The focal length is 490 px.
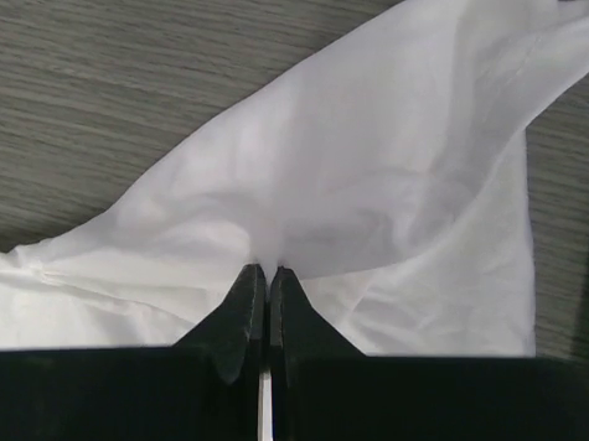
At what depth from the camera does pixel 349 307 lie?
16.0 cm

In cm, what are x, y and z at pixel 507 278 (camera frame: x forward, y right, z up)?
(15.5, 6.7, -1.8)

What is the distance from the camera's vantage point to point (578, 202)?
0.157m

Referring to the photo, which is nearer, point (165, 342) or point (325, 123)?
point (325, 123)

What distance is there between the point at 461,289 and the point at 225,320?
0.090 meters

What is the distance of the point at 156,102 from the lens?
16.2cm

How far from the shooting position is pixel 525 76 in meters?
0.138

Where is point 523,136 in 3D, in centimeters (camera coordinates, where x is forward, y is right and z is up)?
(14.8, 6.9, 2.5)

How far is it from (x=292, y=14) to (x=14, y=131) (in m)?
0.107

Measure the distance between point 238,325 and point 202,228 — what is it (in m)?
0.069

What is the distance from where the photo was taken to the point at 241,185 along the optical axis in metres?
0.157

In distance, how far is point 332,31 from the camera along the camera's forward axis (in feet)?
0.490

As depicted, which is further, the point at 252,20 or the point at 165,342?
the point at 165,342

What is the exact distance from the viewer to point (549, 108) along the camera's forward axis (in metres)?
0.150

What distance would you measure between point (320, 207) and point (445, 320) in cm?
5.5

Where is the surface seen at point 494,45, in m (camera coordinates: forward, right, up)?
(0.140, 0.057, 0.050)

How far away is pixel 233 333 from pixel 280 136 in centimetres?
7.9

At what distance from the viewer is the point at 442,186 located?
0.487 feet

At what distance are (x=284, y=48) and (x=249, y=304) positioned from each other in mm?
86

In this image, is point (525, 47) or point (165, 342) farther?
point (165, 342)

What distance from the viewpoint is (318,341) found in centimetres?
8.6
